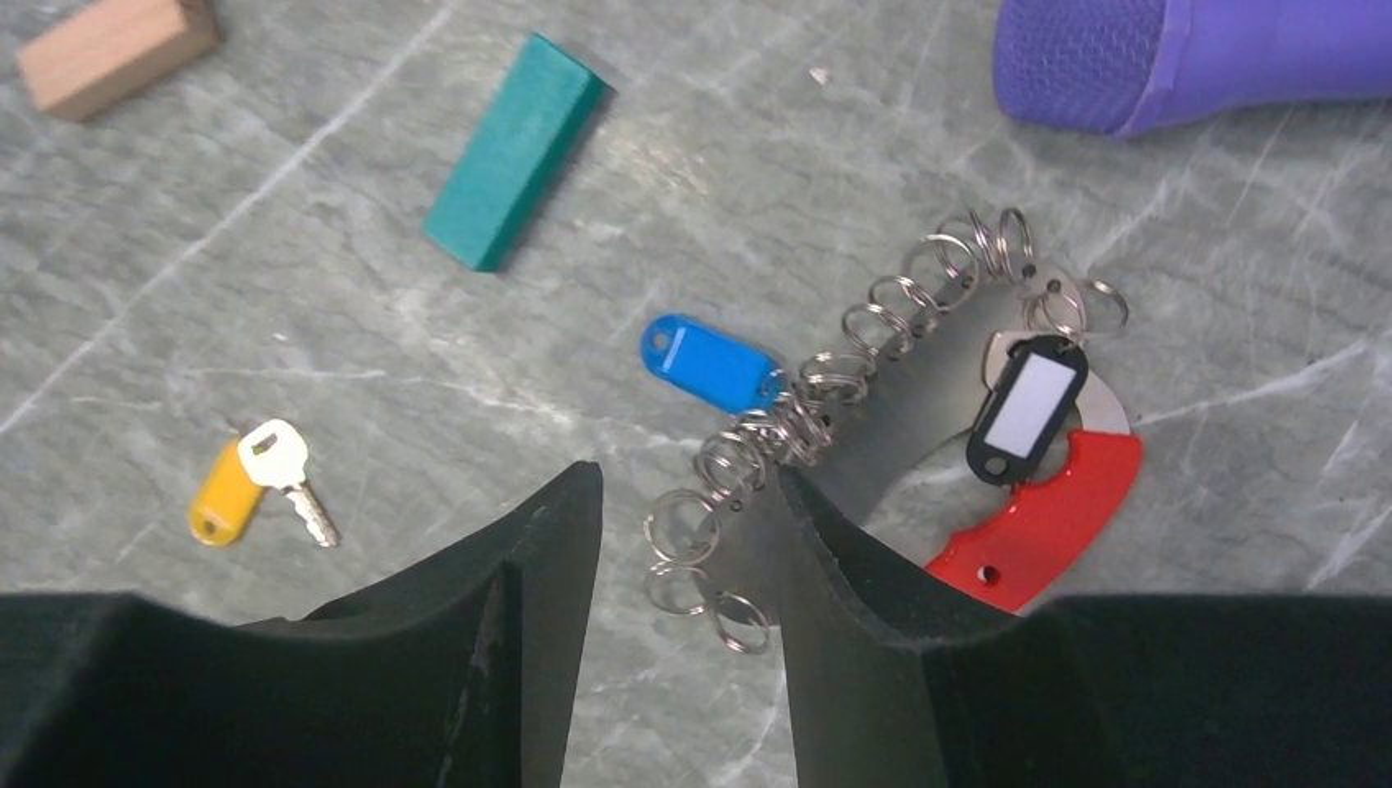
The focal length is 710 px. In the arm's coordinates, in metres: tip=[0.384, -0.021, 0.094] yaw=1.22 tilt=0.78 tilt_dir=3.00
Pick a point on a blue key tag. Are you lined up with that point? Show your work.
Blue key tag: at (698, 360)
Where the gripper would land if lowered vertically: (746, 421)
Error right in the image ≈ -0.016 m
Error up in the image ≈ 0.020 m
Image right, in the arm's axes = (cos(yaw), sin(yaw)) = (cos(1.22), sin(1.22)) = (0.344, 0.939)
Image up, in the arm's axes = (-sin(yaw), cos(yaw)) = (-0.939, 0.344)
Move = error right × image right + error up × image up = -0.016 × (0.344, 0.939) + 0.020 × (-0.939, 0.344) = (-0.024, -0.008) m
Goal = tip + move = (0.384, -0.021) + (-0.024, -0.008) = (0.360, -0.029) m
Length of the move = √((-0.024)² + (-0.008)²) = 0.025 m
Lined up (within 0.02 m)? 0.025 ≥ 0.02, so no
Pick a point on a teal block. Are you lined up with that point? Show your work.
Teal block: at (544, 105)
Where the gripper would land if lowered vertically: (746, 421)
Error right in the image ≈ -0.065 m
Error up in the image ≈ 0.101 m
Image right, in the arm's axes = (cos(yaw), sin(yaw)) = (cos(1.22), sin(1.22)) = (0.344, 0.939)
Image up, in the arm's axes = (-sin(yaw), cos(yaw)) = (-0.939, 0.344)
Move = error right × image right + error up × image up = -0.065 × (0.344, 0.939) + 0.101 × (-0.939, 0.344) = (-0.117, -0.026) m
Goal = tip + move = (0.384, -0.021) + (-0.117, -0.026) = (0.267, -0.047) m
Length of the move = √((-0.117)² + (-0.026)²) = 0.120 m
Lined up (within 0.02 m)? 0.120 ≥ 0.02, so no
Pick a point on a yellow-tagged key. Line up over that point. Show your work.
Yellow-tagged key: at (219, 513)
Where the gripper would land if lowered vertically: (746, 421)
Error right in the image ≈ -0.213 m
Error up in the image ≈ -0.044 m
Image right, in the arm's axes = (cos(yaw), sin(yaw)) = (cos(1.22), sin(1.22)) = (0.344, 0.939)
Image up, in the arm's axes = (-sin(yaw), cos(yaw)) = (-0.939, 0.344)
Move = error right × image right + error up × image up = -0.213 × (0.344, 0.939) + (-0.044) × (-0.939, 0.344) = (-0.032, -0.215) m
Goal = tip + move = (0.384, -0.021) + (-0.032, -0.215) = (0.352, -0.236) m
Length of the move = √((-0.032)² + (-0.215)²) = 0.217 m
Already lined up (within 0.02 m)? 0.217 ≥ 0.02, so no
